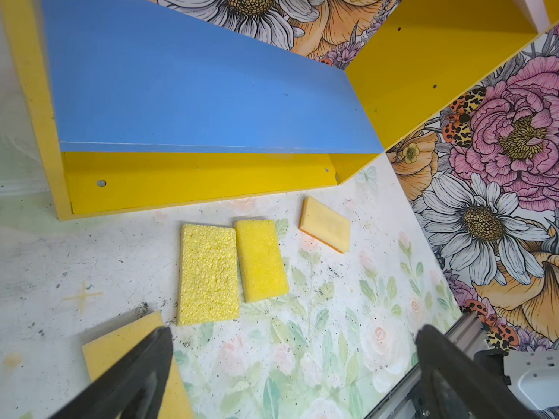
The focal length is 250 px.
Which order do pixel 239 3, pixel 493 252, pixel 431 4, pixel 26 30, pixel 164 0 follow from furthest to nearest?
1. pixel 493 252
2. pixel 239 3
3. pixel 164 0
4. pixel 431 4
5. pixel 26 30

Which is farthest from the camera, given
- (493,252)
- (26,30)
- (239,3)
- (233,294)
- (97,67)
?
(493,252)

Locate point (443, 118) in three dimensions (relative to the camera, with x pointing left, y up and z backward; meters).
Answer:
(-0.509, 0.265, -0.736)

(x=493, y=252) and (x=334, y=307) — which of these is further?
(x=493, y=252)

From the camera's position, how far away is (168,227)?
14.34 inches

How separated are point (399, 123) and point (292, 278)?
33.9cm

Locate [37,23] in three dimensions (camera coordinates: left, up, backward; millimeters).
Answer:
(121, 88, -131)

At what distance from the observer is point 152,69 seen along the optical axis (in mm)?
276

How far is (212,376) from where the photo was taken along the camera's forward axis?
322 millimetres

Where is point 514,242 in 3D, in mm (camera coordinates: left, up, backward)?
(-623, -81, -628)

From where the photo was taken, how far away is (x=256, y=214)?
44.8cm

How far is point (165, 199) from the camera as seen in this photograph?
0.363 metres

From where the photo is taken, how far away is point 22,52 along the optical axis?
14.0 centimetres

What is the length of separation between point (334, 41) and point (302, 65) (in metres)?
0.283

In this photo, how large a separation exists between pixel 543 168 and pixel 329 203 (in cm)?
54.1

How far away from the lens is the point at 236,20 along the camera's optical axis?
1.749ft

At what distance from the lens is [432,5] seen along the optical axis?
1.279ft

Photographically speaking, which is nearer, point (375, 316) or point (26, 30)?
point (26, 30)

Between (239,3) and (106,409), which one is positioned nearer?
(106,409)

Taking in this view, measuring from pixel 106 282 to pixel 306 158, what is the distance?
411 millimetres

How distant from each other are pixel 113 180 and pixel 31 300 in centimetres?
14.1

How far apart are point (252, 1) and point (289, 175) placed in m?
0.345

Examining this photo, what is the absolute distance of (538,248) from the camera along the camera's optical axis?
0.593 metres
